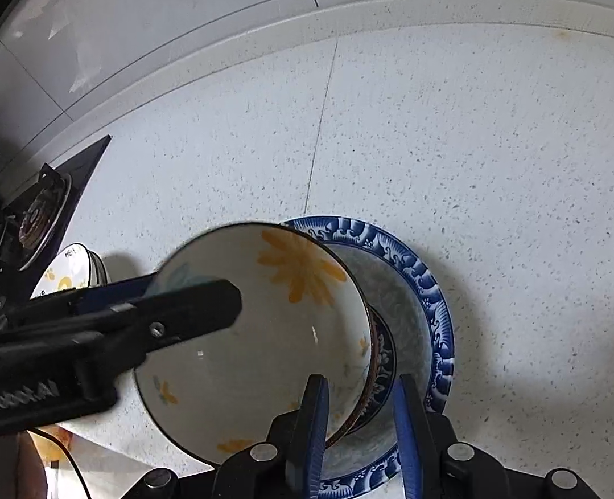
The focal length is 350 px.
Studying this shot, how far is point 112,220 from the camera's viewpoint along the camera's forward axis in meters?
0.407

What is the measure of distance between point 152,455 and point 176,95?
0.522m

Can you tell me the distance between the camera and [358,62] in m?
0.373

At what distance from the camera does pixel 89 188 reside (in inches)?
19.62

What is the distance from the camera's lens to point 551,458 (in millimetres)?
121

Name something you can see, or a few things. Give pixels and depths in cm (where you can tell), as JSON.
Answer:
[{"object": "stove", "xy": [29, 215]}, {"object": "blue-rimmed plate", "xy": [433, 312], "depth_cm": 15.5}]

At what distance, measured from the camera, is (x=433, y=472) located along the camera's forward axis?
0.066 meters

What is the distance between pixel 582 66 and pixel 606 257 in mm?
271

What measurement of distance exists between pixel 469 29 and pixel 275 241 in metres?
0.412

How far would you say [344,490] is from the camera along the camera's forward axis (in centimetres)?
12.8

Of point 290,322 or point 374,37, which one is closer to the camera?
point 290,322

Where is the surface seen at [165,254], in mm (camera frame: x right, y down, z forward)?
(-138, 2, 323)

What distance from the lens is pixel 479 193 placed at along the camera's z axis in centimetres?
22.4

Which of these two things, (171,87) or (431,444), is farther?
(171,87)

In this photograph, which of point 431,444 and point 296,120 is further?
point 296,120

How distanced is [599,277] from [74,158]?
33.44 inches

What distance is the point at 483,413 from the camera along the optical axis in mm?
151

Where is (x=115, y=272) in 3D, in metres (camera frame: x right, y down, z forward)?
(-0.213, 0.018, 0.346)
